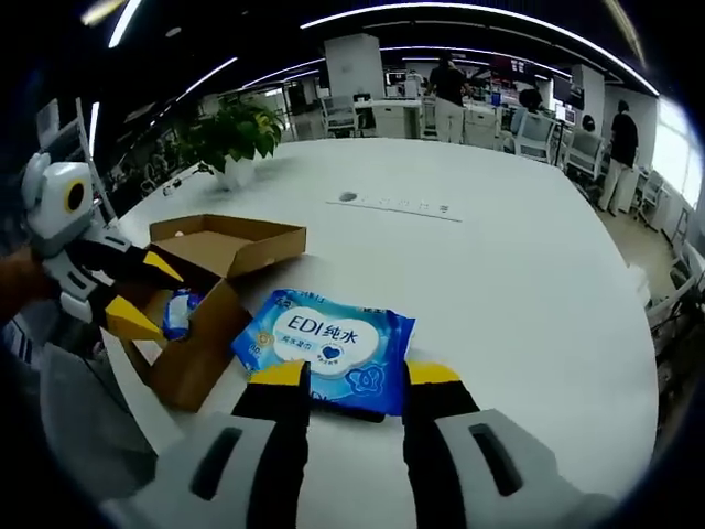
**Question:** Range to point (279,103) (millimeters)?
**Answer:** 4906 mm

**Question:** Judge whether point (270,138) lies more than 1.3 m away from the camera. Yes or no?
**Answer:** no

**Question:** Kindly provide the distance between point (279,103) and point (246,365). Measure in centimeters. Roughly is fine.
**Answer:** 663 cm

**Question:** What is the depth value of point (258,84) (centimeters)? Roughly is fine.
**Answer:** 453 cm

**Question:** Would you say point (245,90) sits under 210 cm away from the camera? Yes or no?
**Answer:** no

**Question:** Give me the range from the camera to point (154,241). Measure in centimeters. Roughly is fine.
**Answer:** 34 cm

